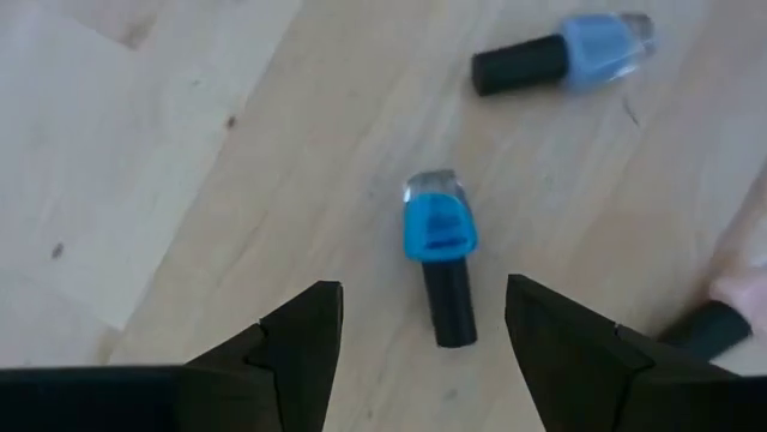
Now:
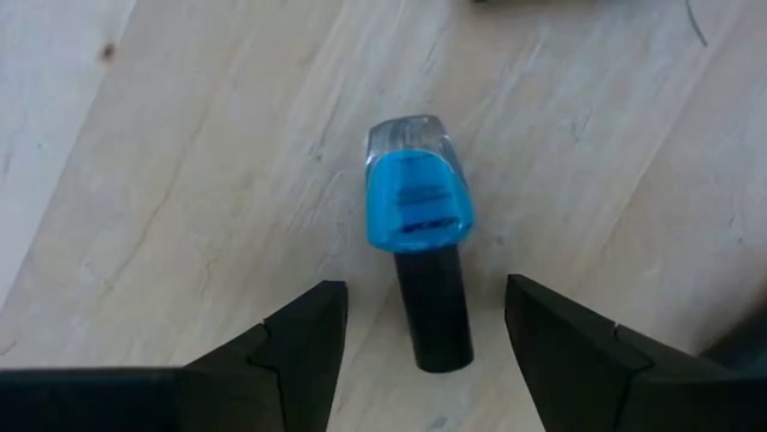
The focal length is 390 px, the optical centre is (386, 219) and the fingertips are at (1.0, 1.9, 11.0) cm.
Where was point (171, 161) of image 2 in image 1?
[269, 194]
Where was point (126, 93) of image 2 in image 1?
[241, 149]
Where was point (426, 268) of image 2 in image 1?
[443, 274]
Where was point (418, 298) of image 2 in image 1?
[438, 292]
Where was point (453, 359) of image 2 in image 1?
[462, 338]
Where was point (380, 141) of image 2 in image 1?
[415, 186]
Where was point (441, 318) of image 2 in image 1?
[454, 305]
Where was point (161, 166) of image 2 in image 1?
[261, 198]
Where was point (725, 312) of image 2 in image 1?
[663, 314]
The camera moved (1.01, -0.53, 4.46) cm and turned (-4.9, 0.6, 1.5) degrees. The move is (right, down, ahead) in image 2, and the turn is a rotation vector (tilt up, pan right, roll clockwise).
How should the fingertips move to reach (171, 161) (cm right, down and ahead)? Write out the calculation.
Same point in image 1: (269, 194)
Lens distortion: small
Corrected for the turn = (269, 194) rotated by (4.9, -0.6, -1.5) degrees = (262, 163)
Disparity in x = 262 − 171 = 91 px
Pixels from centre = 262 − 386 = -124 px
Depth = (focal length × move right − pixels from centre × move ahead) / disparity = (390 × 1.01 − (-124) × 4.46) / 91 = (393.9 − (-553.04)) / 91 = 946.94 / 91 = 10.4 cm
Right of the camera = (x − centre x) × depth / focal length = (171 − 386) × 10.4 / 390 = -5.7 cm
Down from the camera = (y − centre y) × depth / focal length = (161 − 219) × 10.4 / 390 = -1.5 cm
Offset = (right, down, depth) − fingertips = (-5.7, -1.5, 10.4) − (1.0, 1.9, 11.0) = (-6.7, -3.4, -0.6) cm
Between the fingers? no
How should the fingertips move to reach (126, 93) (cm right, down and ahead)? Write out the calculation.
Same point in image 1: (241, 149)
Lens distortion: small
Corrected for the turn = (241, 149) rotated by (4.9, -0.6, -1.5) degrees = (231, 118)
Disparity in x = 231 − 126 = 105 px
Pixels from centre = 231 − 386 = -155 px
Depth = (focal length × move right − pixels from centre × move ahead) / disparity = (390 × 1.01 − (-155) × 4.46) / 105 = (393.9 − (-691.3)) / 105 = 1085.2 / 105 = 10.3 cm
Right of the camera ≈ -7.0 cm
Down from the camera ≈ -3.4 cm
Offset = (right, down, depth) − fingertips = (-7.0, -3.4, 10.3) − (1.0, 1.9, 11.0) = (-8.0, -5.3, -0.7) cm
Between the fingers? no
